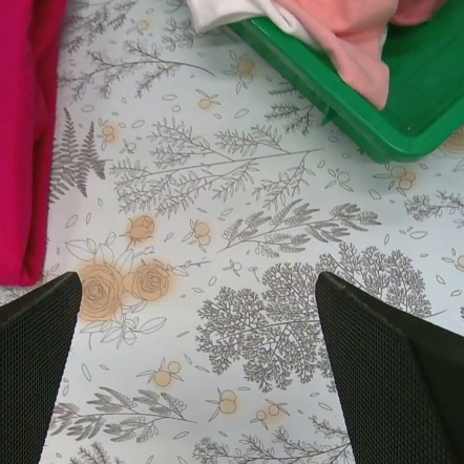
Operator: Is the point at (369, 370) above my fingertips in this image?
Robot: No.
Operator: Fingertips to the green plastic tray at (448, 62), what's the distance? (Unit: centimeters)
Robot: Around 26.8 cm.
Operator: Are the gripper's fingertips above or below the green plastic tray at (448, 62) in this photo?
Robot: Below.
